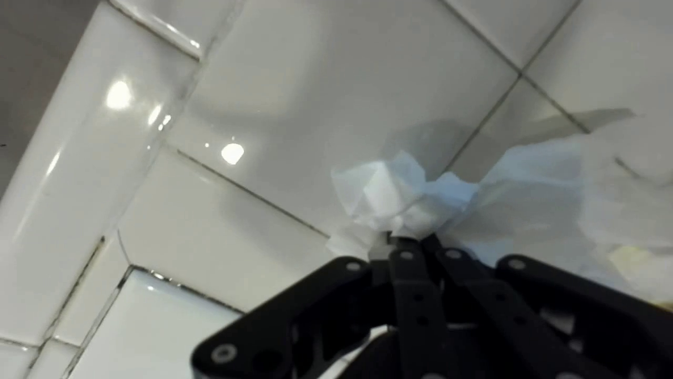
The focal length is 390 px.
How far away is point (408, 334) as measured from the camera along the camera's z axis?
0.275ft

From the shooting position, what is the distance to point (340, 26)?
0.153 metres

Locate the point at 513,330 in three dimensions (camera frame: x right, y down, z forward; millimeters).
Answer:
(39, 31, 86)

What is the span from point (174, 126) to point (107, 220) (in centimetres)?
5.2

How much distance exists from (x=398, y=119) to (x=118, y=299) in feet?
0.504

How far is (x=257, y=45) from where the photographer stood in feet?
0.494

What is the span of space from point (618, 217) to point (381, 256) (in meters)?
0.132

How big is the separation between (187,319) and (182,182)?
0.071 metres

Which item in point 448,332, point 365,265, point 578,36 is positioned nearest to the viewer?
point 448,332

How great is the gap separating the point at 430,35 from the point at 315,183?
3.13 inches

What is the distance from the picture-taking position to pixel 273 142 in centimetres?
16.5

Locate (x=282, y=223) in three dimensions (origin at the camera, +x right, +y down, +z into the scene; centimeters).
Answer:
(-2.6, 1.4, 17.9)

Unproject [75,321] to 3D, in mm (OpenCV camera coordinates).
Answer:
(-123, 61, 181)

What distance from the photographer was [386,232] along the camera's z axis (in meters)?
0.159

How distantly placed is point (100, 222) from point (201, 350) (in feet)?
0.361

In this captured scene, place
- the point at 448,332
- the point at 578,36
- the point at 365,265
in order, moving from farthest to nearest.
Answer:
the point at 578,36
the point at 365,265
the point at 448,332

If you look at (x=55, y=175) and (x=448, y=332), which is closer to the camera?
(x=448, y=332)

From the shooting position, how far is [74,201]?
0.161 m

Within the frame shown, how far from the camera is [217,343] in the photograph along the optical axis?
0.088 metres

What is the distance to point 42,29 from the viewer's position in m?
0.901

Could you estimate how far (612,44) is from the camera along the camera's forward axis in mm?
172
